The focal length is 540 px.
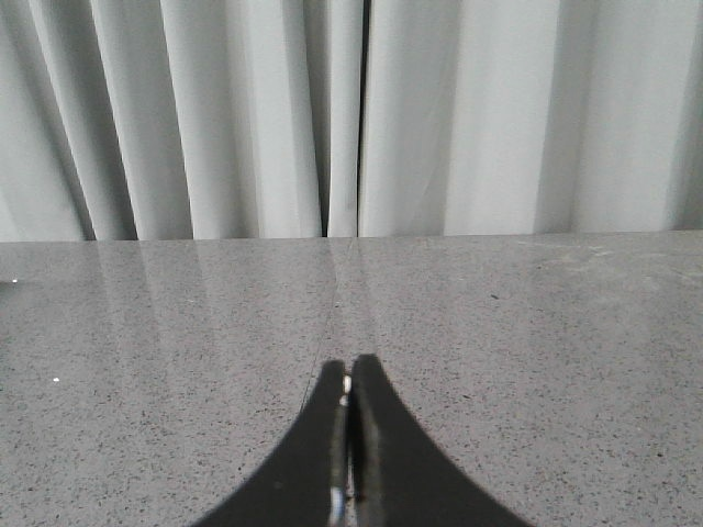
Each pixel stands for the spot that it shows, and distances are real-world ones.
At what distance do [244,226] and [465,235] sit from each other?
0.323m

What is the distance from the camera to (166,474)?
13.78 inches

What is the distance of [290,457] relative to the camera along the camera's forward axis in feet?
0.251

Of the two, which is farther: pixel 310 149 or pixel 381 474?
pixel 310 149

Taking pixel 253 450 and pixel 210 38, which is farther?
pixel 210 38

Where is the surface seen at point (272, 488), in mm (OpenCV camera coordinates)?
(-9, 30, 69)

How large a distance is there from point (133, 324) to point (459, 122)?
1.518ft

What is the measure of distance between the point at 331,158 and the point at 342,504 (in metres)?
0.671

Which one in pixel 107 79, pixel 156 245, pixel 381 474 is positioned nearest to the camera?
pixel 381 474

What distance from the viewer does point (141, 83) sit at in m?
0.733

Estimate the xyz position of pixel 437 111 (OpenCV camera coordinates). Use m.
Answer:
(0.116, -0.181, 0.704)

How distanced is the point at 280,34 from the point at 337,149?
155 mm

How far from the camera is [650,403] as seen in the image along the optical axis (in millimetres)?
390

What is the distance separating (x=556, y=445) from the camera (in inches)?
14.03

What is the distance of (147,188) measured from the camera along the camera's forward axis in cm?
78.6

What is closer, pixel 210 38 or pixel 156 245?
pixel 210 38

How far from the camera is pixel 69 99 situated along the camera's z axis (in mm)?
731

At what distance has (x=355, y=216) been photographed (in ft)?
2.463

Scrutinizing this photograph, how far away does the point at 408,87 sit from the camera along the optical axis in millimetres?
675

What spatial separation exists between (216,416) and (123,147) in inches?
19.23

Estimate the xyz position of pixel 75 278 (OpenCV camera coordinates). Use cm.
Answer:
(-33.5, 3.4, 67.0)

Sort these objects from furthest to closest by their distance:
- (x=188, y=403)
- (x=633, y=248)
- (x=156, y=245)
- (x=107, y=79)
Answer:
(x=156, y=245), (x=107, y=79), (x=633, y=248), (x=188, y=403)

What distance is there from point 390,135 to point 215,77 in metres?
0.244
